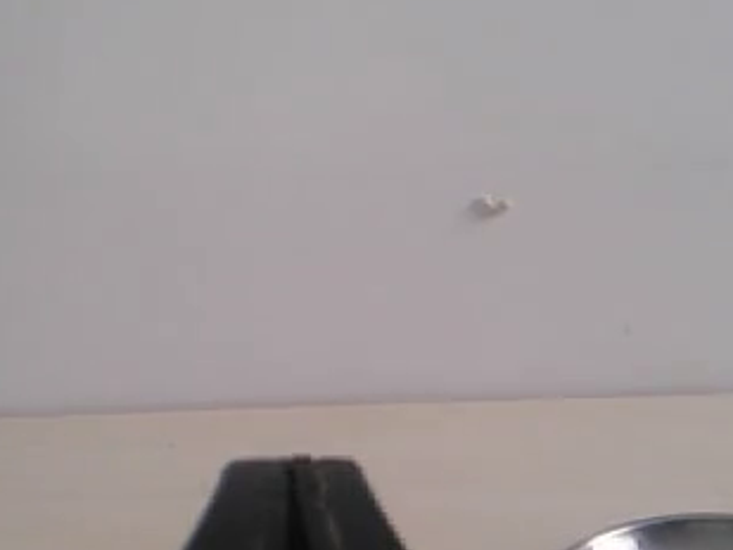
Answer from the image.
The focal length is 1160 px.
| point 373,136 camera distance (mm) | 660 |
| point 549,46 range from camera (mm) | 653 |
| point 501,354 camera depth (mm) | 721 |
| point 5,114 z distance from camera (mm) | 629 |
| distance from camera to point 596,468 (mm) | 650 |
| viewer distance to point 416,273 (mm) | 694 |
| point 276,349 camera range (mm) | 702 |
